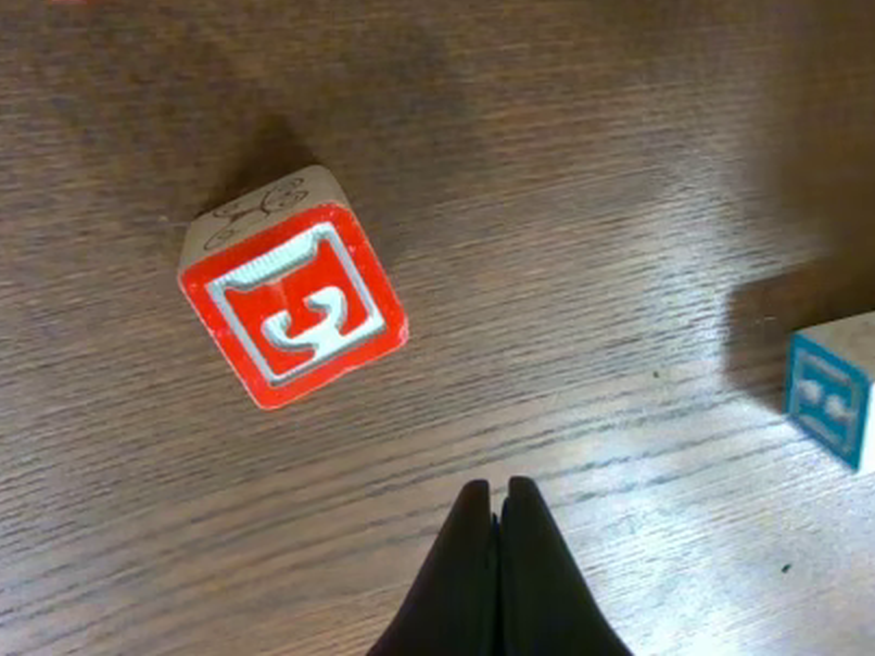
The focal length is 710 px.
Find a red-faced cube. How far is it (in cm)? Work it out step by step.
Position in the image: (283, 279)
Edges: (209, 327), (370, 247)
Size in the image = √((370 − 209)² + (327 − 247)²) = 180 px
Physical size ≈ 3.0 cm
Depth = focal length × physical size / size in the image = 710 × 3.0 / 180 = 11.8 cm
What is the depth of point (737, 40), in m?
0.165
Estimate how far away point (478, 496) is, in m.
0.086
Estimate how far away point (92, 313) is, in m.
0.139
